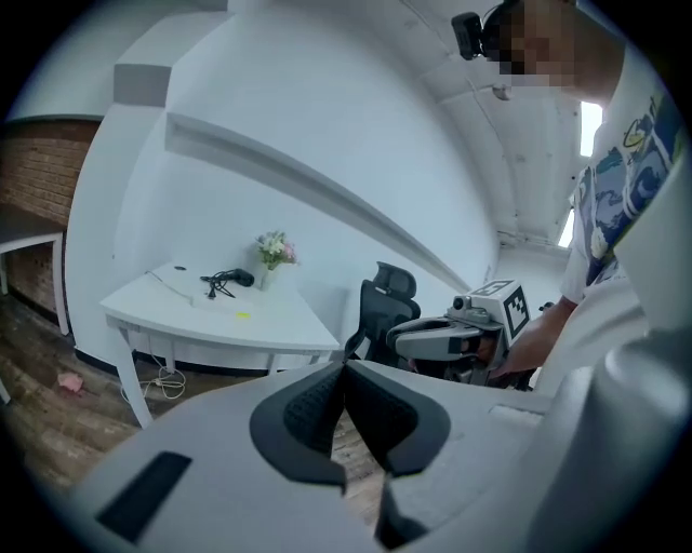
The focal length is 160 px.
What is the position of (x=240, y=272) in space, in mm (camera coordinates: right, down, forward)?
(-586, -19, 814)

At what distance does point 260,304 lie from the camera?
69.8 cm

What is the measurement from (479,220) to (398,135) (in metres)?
2.059

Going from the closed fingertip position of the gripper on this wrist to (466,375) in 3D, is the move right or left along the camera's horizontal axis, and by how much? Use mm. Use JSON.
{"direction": "right", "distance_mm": 147}

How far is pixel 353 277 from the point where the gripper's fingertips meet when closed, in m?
1.220

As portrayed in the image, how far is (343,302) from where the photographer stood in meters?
1.341

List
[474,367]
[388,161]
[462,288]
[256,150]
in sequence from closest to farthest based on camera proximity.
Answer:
1. [474,367]
2. [256,150]
3. [388,161]
4. [462,288]

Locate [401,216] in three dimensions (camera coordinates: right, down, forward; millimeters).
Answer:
(443, -478, 1222)

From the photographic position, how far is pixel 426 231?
1430 mm

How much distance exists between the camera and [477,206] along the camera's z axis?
199.6 centimetres

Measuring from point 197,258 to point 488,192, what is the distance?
3926 mm

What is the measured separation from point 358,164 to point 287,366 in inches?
63.09

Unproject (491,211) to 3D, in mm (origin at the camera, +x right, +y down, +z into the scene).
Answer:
(2800, -1259, 2408)

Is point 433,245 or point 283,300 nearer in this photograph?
point 283,300

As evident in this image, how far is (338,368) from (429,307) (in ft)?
7.778

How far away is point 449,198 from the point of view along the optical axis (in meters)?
1.546

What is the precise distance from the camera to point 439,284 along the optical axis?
2.124 meters

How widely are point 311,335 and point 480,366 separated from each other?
0.562 m

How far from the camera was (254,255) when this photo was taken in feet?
2.974

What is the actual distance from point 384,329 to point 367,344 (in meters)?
0.196

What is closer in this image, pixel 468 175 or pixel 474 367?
pixel 474 367

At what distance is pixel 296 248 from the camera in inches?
40.85

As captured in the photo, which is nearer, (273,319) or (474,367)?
(474,367)

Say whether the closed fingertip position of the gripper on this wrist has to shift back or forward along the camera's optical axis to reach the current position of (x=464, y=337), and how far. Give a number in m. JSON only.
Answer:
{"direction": "forward", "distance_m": 0.043}

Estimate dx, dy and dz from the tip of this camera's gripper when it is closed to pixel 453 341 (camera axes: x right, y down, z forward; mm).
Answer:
(110, 19, 44)

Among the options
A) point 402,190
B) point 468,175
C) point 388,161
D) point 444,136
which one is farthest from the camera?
point 468,175

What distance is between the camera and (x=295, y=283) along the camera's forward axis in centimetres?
109.3
